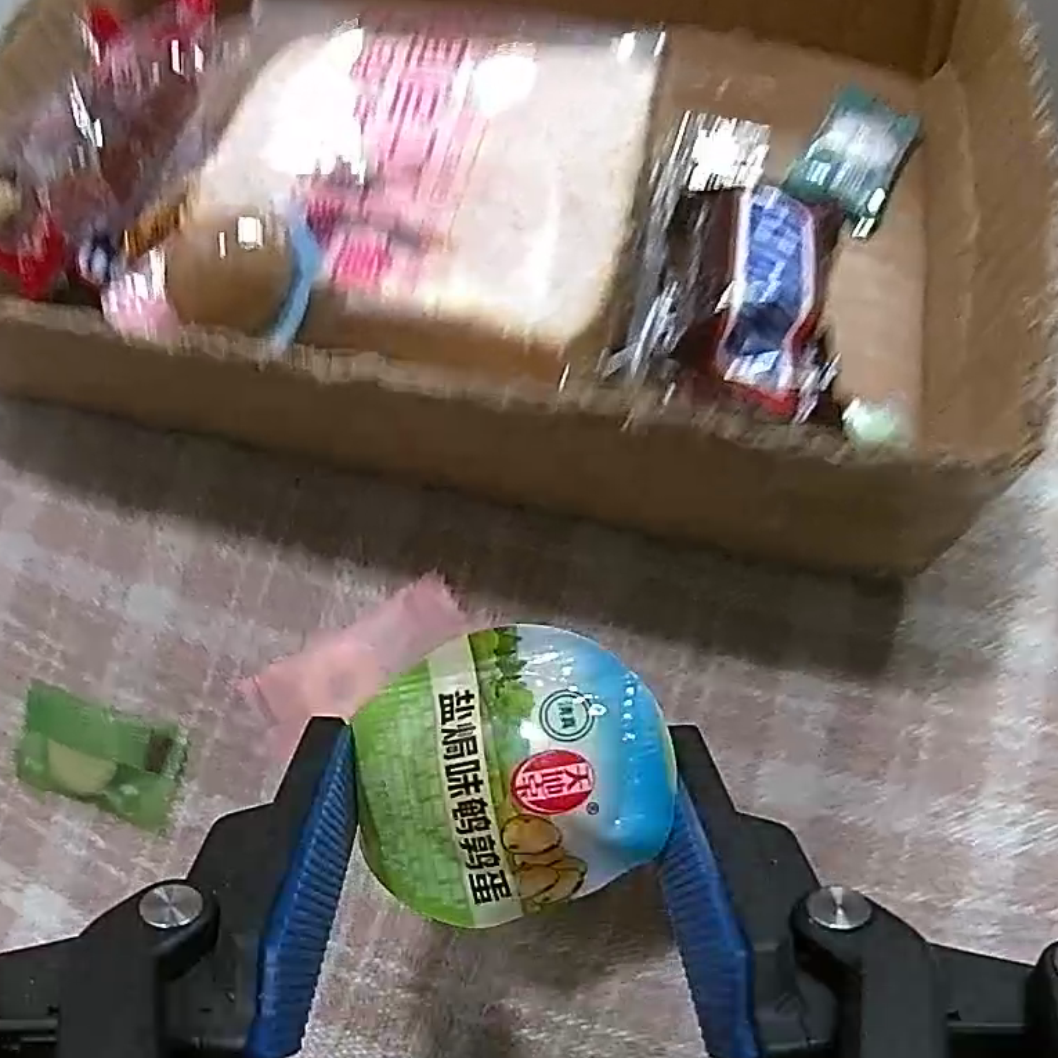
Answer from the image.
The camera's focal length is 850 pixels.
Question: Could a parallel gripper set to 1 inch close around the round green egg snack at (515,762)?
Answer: No.

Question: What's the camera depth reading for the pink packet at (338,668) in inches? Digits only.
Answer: 6.8

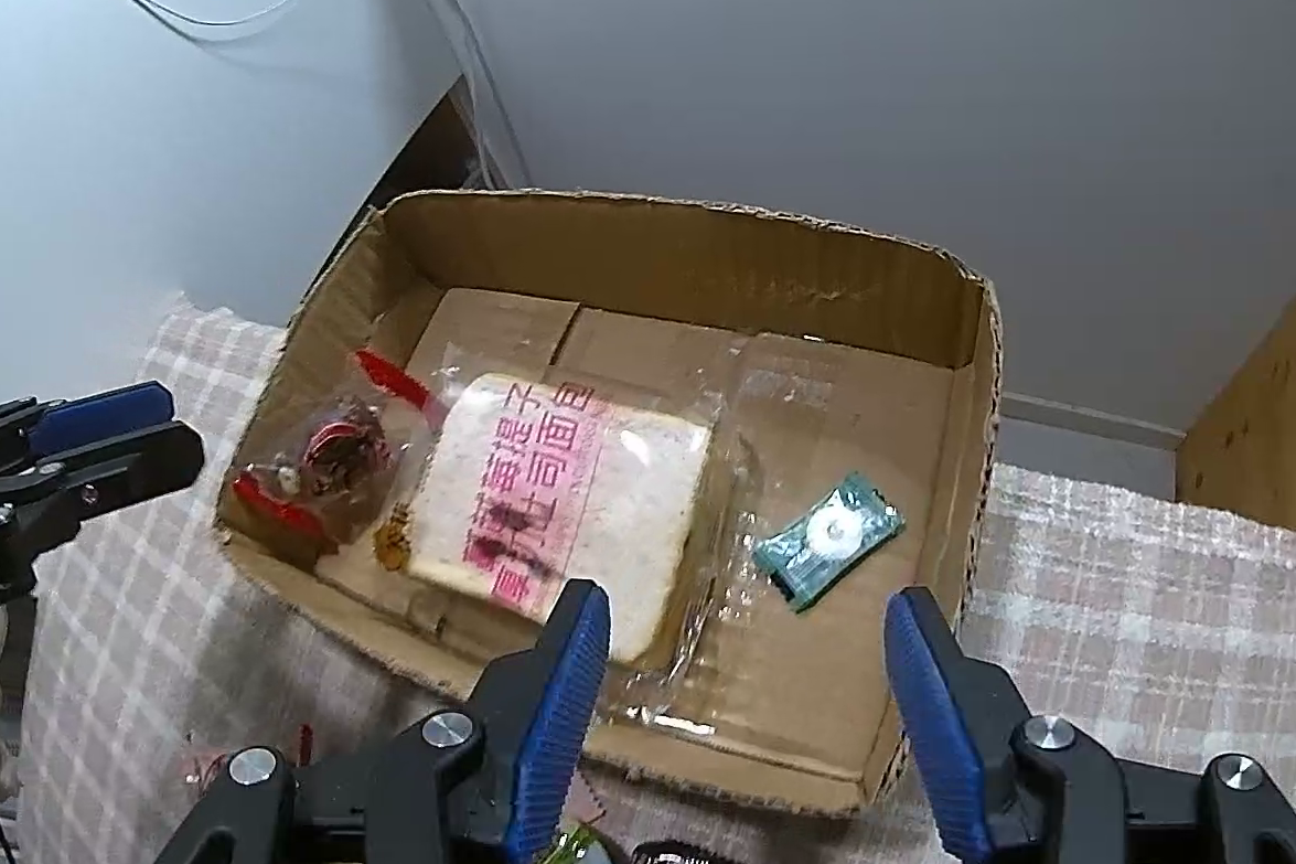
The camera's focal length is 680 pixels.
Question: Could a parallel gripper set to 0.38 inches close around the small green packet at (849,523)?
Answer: No.

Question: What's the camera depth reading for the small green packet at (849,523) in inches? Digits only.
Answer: 8.8

